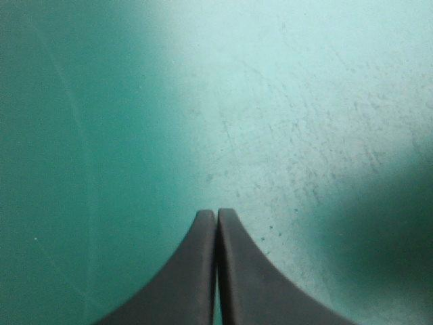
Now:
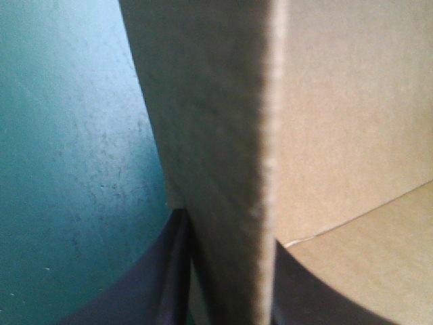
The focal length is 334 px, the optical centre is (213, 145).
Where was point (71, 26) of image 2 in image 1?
[311, 54]
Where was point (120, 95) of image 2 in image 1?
[351, 98]
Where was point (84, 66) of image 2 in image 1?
[322, 79]
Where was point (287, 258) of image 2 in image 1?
on the gripper
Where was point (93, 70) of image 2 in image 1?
[329, 82]
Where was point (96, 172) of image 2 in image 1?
[340, 153]
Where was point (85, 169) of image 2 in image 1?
[331, 150]
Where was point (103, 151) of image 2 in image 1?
[344, 137]
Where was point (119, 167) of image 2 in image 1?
[357, 150]
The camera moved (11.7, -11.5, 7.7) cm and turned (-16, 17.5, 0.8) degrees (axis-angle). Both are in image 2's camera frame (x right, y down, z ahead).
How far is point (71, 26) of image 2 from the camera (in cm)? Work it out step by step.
Same point in image 1: (311, 54)
Lens distortion: small
Corrected for the turn = (311, 54) rotated by (16, -17.5, -0.8) degrees = (209, -52)
Disparity in x = 209 − 71 = 138 px
Pixels from centre = 209 − 213 = -4 px
Depth = (focal length × move right − pixels from centre × move ahead) ÷ disparity = (334 × 11.7 − (-4) × 7.7) ÷ 138 = (3907.8 − (-30.8)) ÷ 138 = 3938.6 ÷ 138 = 28.5 cm
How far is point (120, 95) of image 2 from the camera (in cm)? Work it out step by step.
Same point in image 1: (351, 98)
Lens distortion: small
Corrected for the turn = (351, 98) rotated by (16, -17.5, -0.8) degrees = (246, 2)
Disparity in x = 246 − 120 = 126 px
Pixels from centre = 246 − 213 = 33 px
Depth = (focal length × move right − pixels from centre × move ahead) ÷ disparity = (334 × 11.7 − 33 × 7.7) ÷ 126 = (3907.8 − 254.1) ÷ 126 = 3653.7 ÷ 126 = 29.0 cm
